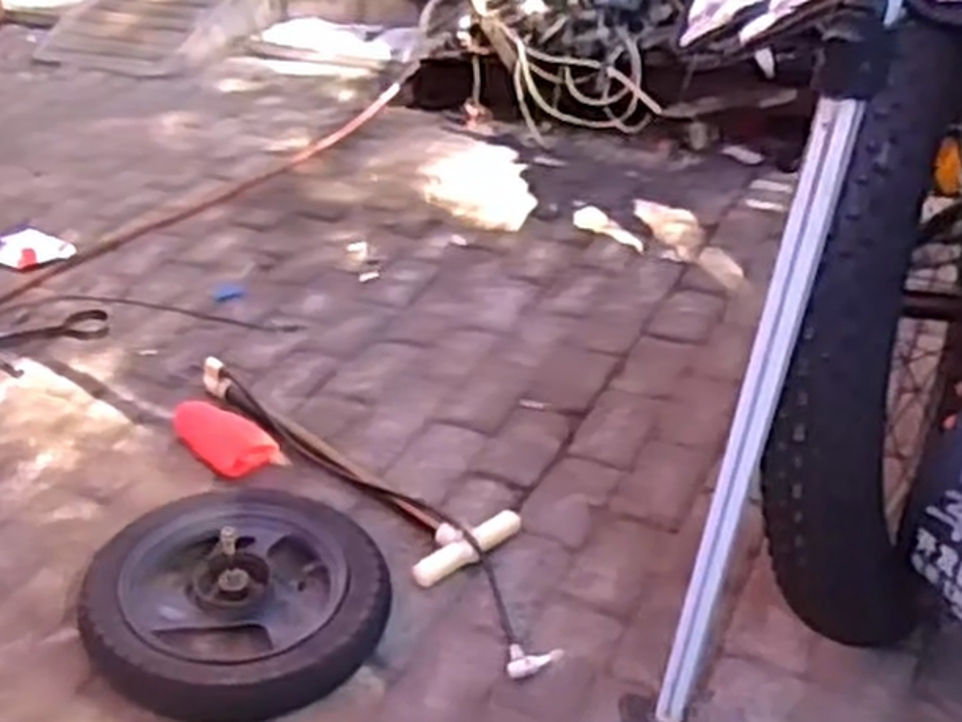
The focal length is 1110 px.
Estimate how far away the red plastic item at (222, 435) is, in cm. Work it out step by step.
Endpoints: (180, 404), (261, 469)
True span: about 15.2 cm
Apparent span = sqrt((261 - 180)^2 + (469 - 404)^2) = 104 px
Distance = focal length * true span / apparent span = 1110 * 15.2 / 104 = 162.2 cm
